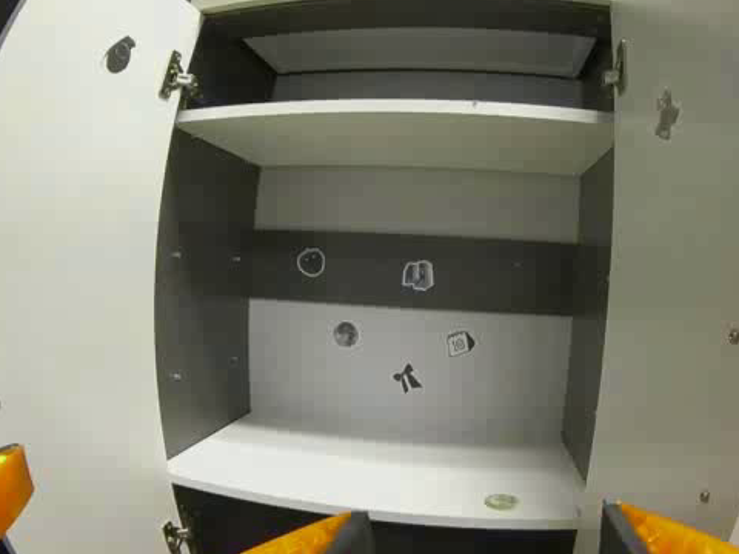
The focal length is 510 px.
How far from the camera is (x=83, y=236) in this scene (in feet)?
1.273

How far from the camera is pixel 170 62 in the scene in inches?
18.14

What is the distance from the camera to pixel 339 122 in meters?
0.512

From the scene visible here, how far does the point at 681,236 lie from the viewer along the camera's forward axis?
0.268 meters

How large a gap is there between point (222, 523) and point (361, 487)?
0.288 meters

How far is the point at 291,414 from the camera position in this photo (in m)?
0.767

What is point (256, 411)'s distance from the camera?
30.21 inches

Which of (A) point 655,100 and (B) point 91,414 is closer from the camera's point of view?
(A) point 655,100

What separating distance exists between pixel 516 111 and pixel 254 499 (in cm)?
53.0

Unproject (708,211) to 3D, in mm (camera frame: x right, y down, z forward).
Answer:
(191, -46, 230)

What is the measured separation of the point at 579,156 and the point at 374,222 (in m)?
0.321

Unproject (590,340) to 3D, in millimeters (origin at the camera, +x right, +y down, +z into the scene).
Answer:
(263, 88, 543)

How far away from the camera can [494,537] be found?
655 mm

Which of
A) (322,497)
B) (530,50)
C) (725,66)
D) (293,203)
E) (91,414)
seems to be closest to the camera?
(725,66)

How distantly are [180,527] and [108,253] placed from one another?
0.371 meters

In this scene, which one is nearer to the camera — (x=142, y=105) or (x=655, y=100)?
(x=655, y=100)

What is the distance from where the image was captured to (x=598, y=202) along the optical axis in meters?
0.546

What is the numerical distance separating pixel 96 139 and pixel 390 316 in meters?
0.502

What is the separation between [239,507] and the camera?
0.662m

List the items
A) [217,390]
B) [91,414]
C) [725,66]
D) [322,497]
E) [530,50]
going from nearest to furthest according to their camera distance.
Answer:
[725,66] < [91,414] < [322,497] < [530,50] < [217,390]

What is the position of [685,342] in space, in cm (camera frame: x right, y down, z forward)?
(18.9, 4.5, 25.0)

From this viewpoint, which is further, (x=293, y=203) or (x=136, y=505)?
(x=293, y=203)

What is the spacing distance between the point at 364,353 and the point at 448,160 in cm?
34.8
